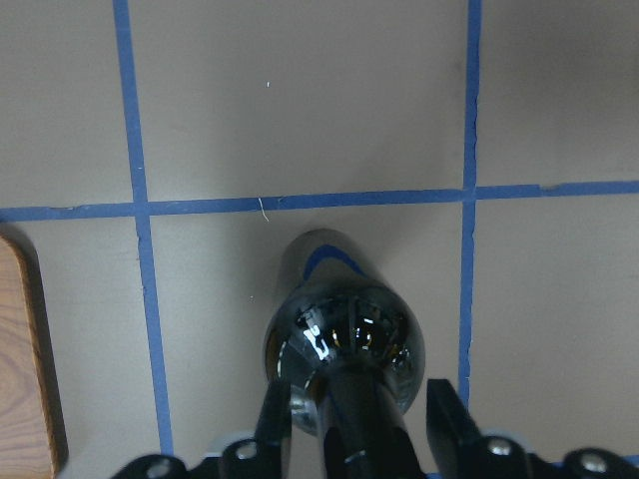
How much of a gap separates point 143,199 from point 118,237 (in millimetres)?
34

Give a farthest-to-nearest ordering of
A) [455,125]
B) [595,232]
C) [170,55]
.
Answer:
[595,232], [455,125], [170,55]

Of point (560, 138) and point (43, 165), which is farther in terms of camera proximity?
point (560, 138)

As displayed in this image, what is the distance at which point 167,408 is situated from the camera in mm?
364

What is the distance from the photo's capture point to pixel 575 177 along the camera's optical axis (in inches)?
13.80

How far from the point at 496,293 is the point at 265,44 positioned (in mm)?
255

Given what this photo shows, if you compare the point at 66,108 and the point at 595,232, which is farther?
the point at 595,232

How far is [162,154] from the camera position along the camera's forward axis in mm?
327

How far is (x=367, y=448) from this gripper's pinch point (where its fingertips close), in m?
0.035

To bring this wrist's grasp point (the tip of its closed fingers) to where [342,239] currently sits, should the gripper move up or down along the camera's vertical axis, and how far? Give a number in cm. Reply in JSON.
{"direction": "up", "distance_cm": 5.8}

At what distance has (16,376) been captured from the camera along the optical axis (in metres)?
0.348

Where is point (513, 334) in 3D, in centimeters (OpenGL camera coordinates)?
(15.3, -7.8, -37.2)

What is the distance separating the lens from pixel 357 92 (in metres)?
0.328

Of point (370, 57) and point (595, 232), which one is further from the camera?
point (595, 232)

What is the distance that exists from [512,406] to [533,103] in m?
0.244

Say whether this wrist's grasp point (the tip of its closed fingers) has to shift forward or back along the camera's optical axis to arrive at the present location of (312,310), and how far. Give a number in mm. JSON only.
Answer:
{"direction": "forward", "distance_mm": 31}

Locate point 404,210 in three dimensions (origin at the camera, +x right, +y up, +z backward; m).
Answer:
(0.061, 0.021, -0.346)

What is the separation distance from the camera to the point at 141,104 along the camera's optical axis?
32.0 cm

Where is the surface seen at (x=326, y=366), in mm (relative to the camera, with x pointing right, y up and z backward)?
(1, -49, -178)

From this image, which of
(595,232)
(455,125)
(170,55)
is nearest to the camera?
(170,55)

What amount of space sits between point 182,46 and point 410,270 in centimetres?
23.0

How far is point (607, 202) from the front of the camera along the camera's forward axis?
1.168 feet

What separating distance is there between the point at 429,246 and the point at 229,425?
0.214 meters

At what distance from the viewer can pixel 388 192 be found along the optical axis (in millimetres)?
343

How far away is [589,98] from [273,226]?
0.252 m

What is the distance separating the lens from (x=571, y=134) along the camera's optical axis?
34.4 centimetres

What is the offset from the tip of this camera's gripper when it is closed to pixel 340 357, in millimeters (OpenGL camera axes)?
(-5, 12, -18)
